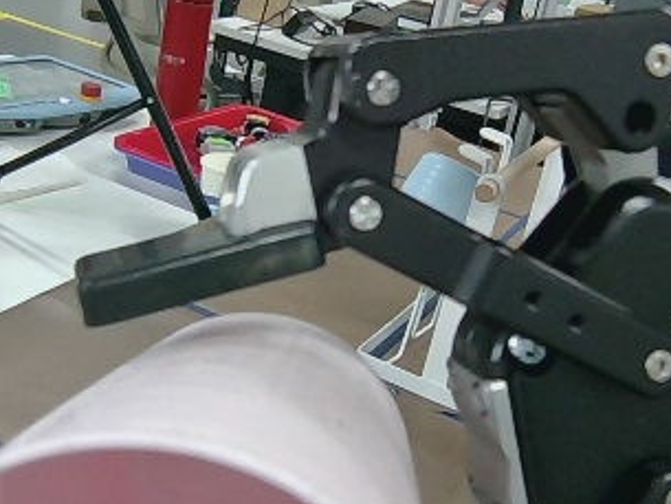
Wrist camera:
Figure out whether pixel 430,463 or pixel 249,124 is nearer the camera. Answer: pixel 430,463
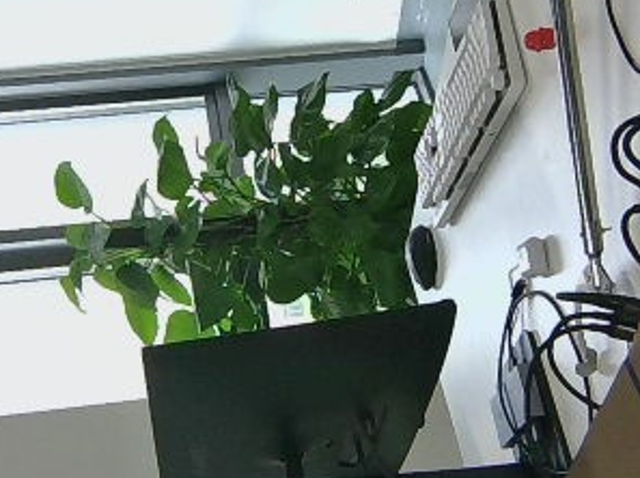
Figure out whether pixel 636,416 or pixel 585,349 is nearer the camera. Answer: pixel 636,416
